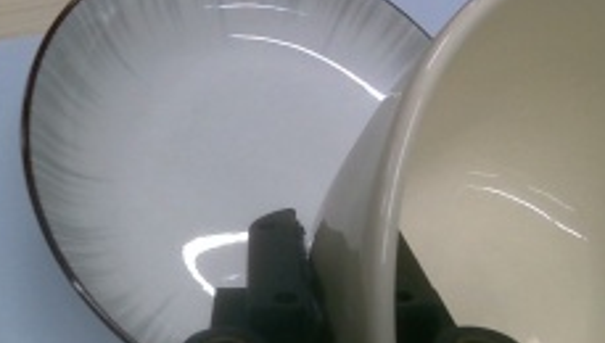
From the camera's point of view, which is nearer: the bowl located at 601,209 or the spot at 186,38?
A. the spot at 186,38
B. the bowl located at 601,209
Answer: B
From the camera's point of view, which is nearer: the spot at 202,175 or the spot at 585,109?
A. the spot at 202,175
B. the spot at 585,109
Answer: B
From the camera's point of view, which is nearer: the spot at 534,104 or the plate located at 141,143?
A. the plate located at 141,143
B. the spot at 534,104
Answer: B
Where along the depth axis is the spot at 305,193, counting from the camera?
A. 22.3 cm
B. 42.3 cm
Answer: A
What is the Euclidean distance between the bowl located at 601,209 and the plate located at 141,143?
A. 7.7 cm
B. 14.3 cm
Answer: B
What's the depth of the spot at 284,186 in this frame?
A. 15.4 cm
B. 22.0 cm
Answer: B
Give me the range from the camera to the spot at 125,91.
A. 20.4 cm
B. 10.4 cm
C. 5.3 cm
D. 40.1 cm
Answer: A
